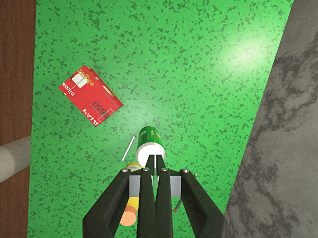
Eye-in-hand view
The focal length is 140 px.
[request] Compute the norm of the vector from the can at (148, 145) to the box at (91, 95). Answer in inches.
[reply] About 6.7 inches.
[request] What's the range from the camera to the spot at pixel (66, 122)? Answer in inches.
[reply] It's about 13.6 inches away.
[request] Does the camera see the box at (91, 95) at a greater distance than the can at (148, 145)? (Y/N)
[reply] Y
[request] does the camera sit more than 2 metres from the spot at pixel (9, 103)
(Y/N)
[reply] N
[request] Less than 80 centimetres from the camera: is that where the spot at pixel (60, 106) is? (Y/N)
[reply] Y
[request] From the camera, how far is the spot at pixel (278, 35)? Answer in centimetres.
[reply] I'd estimate 36.3 centimetres.
